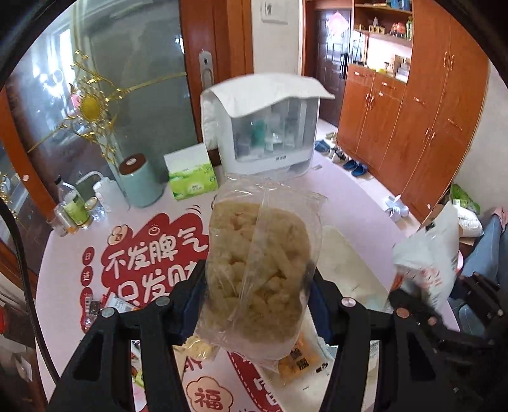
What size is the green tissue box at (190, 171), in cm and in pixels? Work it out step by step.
Physical span: about 12.7 cm
Endpoints: (168, 178), (212, 165)
Span in pixels = sqrt((212 - 168)^2 + (178 - 165)^2) = 46 px
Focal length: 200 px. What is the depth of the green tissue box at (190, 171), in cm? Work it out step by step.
Distance from the camera = focal length * physical span / span in pixels = 200 * 12.7 / 46 = 55.2 cm
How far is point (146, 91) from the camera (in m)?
0.40
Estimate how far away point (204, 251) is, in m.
0.42
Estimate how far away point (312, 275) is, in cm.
9.4
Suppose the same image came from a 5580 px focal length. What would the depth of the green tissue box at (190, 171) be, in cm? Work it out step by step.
Distance from the camera = focal length * physical span / span in pixels = 5580 * 12.7 / 46 = 1540.6 cm
